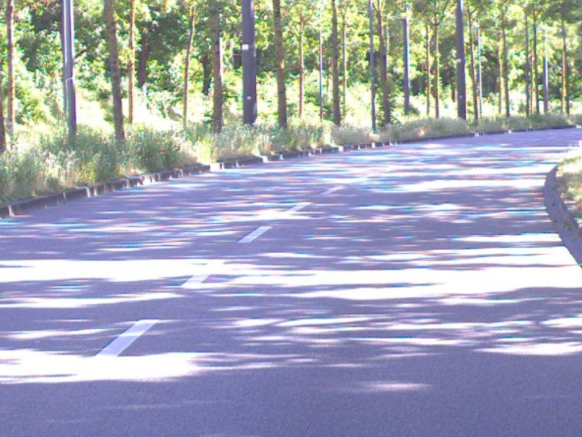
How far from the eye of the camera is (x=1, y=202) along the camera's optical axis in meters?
31.4

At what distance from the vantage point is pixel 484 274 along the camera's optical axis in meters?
21.9

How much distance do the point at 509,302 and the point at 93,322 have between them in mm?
3186

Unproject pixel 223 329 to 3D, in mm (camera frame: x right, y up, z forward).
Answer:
(-424, -685, 17084)

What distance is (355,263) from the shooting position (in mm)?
23535

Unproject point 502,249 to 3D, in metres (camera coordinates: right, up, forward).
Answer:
(1.98, -0.29, 25.44)

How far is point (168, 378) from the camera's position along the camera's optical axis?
47.2ft

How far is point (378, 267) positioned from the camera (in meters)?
22.9

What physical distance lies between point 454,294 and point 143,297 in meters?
2.29

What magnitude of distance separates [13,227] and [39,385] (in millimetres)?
15650

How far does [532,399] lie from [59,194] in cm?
2187

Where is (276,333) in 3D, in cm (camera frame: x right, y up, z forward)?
(-9, -70, 1695)

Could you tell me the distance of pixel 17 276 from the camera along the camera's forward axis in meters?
21.6

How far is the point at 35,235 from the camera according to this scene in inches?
1098

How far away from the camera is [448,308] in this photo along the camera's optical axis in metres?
18.8

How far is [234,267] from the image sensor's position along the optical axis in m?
22.8
